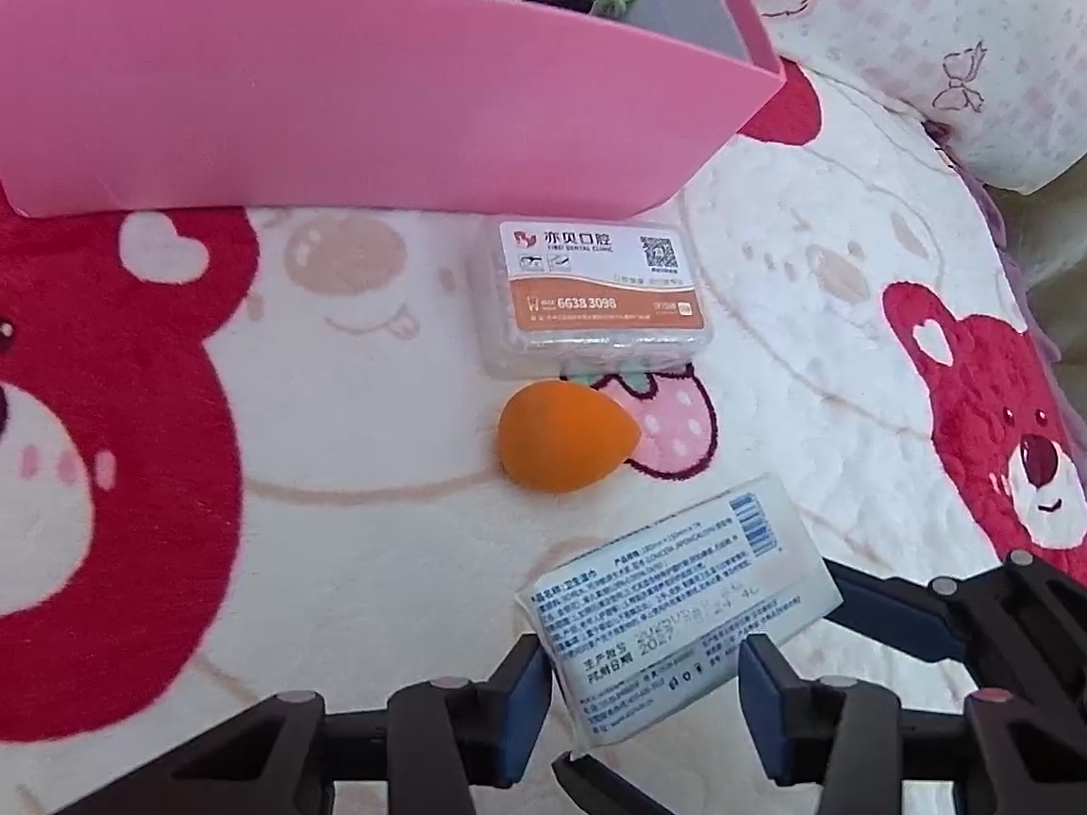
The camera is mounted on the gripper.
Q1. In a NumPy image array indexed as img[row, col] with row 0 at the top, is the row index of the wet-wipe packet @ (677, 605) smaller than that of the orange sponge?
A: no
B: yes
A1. A: no

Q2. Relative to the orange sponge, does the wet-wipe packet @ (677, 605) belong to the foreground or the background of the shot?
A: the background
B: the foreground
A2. B: the foreground

